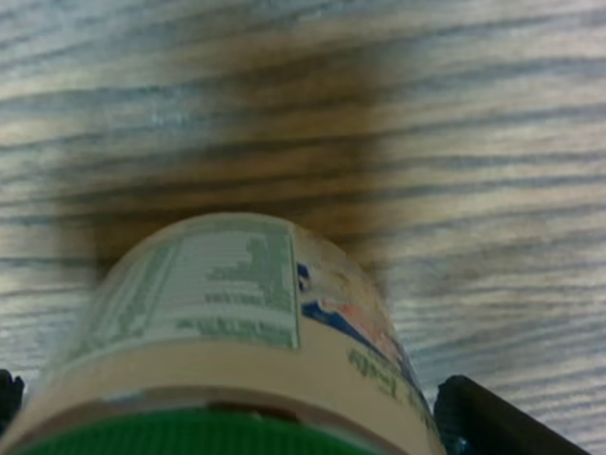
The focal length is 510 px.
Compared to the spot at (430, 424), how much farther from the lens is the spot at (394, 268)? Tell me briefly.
By about 0.037m.
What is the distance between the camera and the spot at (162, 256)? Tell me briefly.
It's roughly 0.093m from the lens.
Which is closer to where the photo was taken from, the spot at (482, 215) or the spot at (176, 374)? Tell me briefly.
The spot at (176, 374), it seems.
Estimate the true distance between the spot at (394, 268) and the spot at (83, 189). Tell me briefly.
It's about 0.070m.
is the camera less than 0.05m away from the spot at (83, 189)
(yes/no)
no
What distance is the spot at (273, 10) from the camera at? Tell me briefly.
The spot at (273, 10) sits about 0.094m away.
